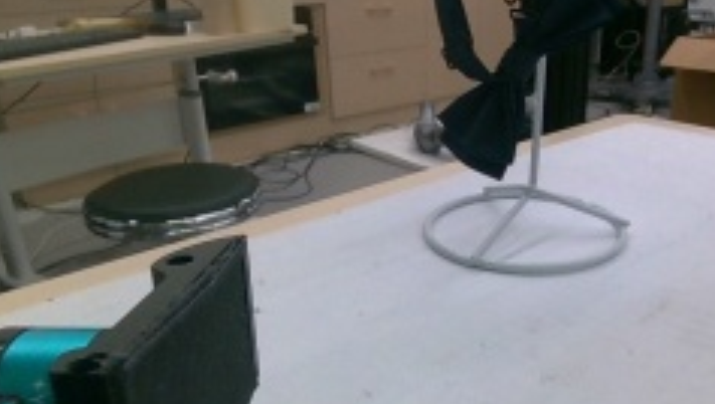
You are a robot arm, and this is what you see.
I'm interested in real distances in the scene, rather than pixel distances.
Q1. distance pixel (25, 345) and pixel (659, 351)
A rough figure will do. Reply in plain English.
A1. Best guess: 0.3 metres.

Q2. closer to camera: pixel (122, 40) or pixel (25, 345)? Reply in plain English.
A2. It looks like pixel (25, 345) is nearer.

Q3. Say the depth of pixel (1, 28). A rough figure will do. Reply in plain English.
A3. I'd say 2.3 metres.

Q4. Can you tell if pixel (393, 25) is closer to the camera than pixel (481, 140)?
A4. No

